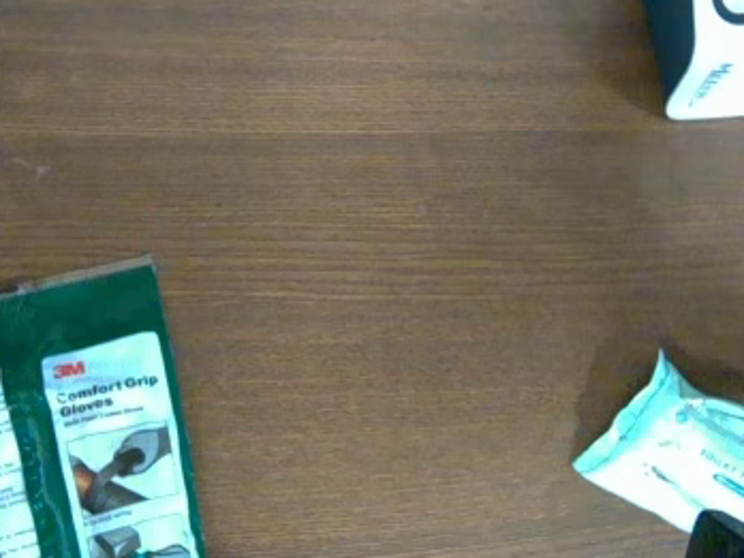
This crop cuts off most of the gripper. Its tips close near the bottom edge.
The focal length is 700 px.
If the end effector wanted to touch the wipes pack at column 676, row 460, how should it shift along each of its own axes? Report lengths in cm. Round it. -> right: 17; down: 16; forward: 22
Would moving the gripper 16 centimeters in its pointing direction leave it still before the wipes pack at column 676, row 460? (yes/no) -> yes
